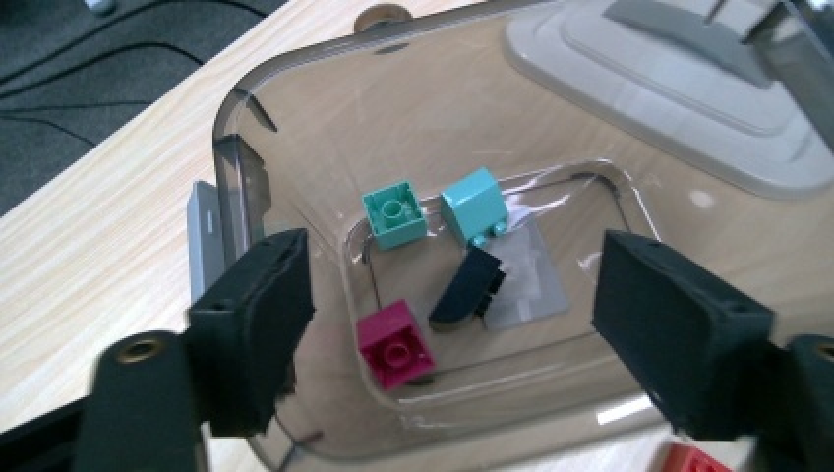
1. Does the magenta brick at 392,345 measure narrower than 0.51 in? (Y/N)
N
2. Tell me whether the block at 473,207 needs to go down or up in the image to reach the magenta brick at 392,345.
Down
